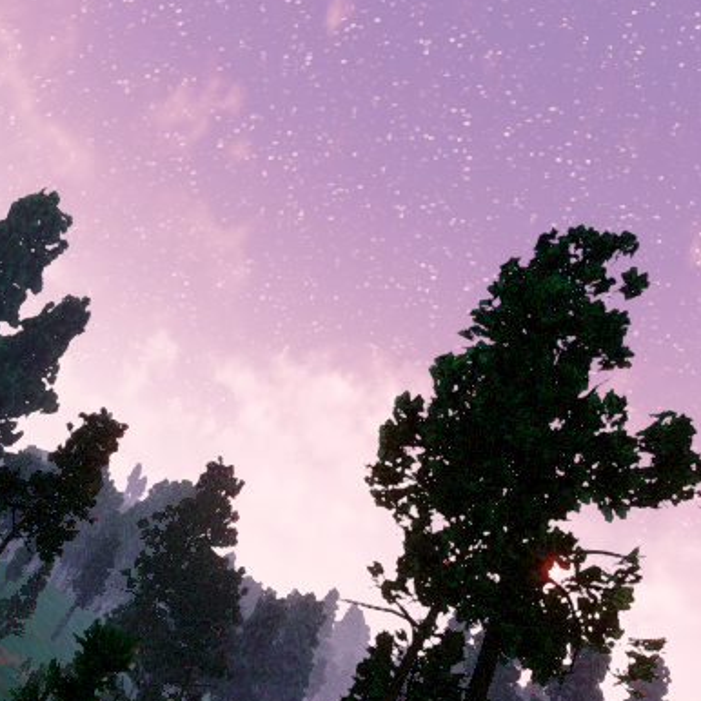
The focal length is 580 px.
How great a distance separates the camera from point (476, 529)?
28165 millimetres

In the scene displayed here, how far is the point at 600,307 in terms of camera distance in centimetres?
3678

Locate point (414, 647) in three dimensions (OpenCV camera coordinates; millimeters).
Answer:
(3067, 14608, 27733)

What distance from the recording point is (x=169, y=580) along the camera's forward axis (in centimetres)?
7314

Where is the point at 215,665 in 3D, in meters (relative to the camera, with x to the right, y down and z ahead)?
(-16.64, 39.06, 66.49)

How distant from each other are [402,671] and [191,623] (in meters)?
54.0

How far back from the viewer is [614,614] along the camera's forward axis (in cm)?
2277

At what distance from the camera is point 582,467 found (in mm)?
31193

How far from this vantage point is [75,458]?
47.3 metres

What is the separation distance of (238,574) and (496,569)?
5668 centimetres

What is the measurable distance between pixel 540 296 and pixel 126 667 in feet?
90.5

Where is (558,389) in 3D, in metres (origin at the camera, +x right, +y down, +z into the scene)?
(9.45, 2.05, 28.66)

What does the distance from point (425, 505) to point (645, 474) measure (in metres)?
10.4

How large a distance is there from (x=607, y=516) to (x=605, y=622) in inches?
347

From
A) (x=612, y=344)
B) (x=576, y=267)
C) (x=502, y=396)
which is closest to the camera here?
(x=502, y=396)

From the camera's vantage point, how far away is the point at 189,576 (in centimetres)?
7376

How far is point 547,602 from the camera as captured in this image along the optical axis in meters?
22.9

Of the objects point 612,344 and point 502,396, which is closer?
point 502,396

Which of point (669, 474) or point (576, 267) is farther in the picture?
point (576, 267)

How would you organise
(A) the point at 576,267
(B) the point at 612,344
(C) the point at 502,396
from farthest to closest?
(A) the point at 576,267, (B) the point at 612,344, (C) the point at 502,396

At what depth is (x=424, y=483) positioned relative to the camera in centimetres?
2944

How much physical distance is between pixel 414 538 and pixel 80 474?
3408 cm
